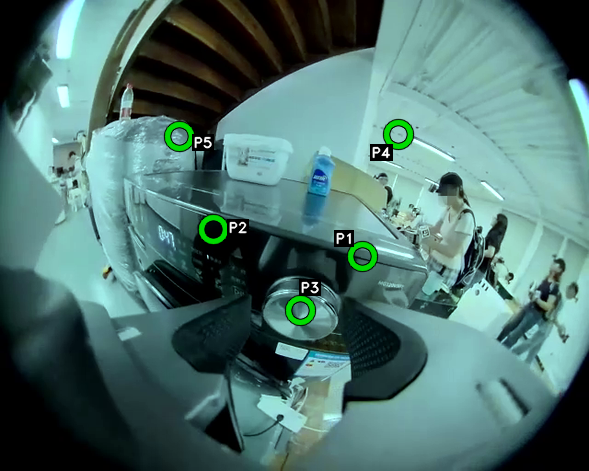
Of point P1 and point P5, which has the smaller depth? point P1
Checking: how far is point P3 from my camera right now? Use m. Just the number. 0.098
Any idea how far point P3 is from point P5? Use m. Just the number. 0.918
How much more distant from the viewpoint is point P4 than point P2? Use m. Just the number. 2.647
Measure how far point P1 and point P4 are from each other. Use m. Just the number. 4.617
